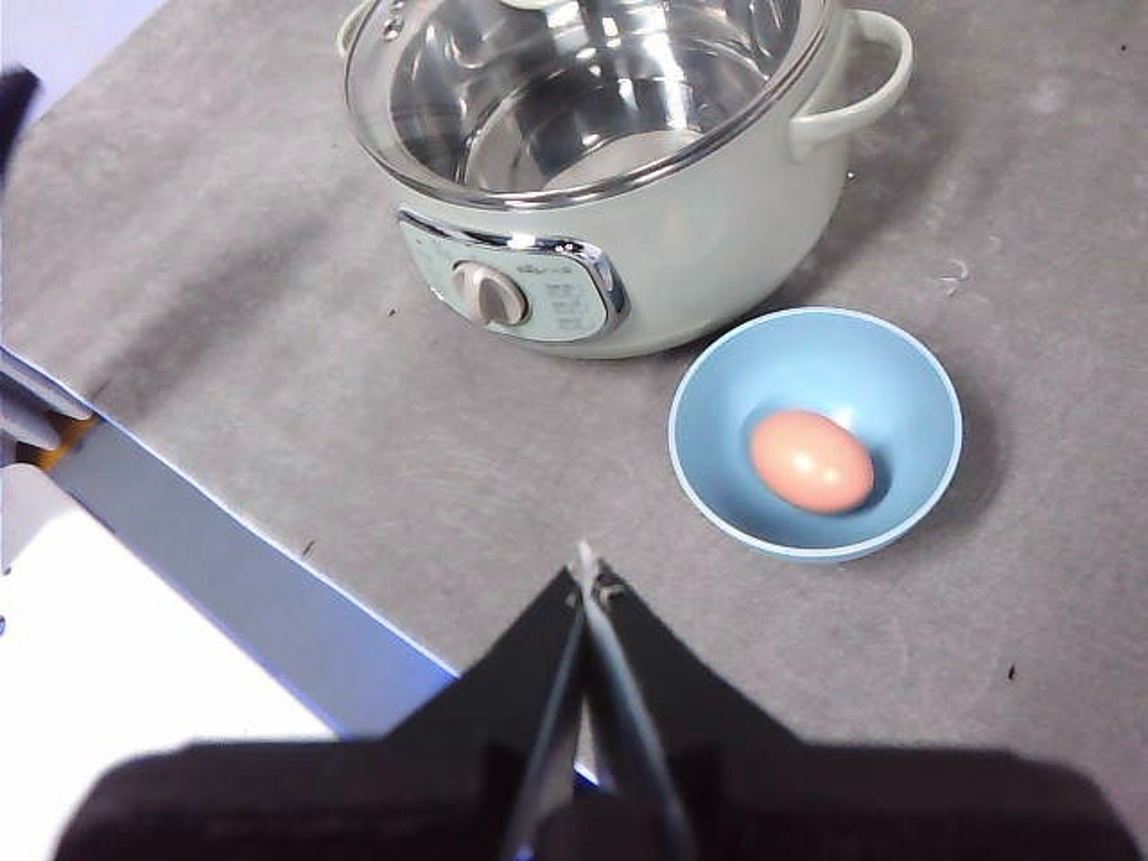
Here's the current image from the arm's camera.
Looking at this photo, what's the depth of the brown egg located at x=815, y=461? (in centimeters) 36 cm
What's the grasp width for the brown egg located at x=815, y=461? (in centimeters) 4 cm
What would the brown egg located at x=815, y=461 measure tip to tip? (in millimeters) 59 mm
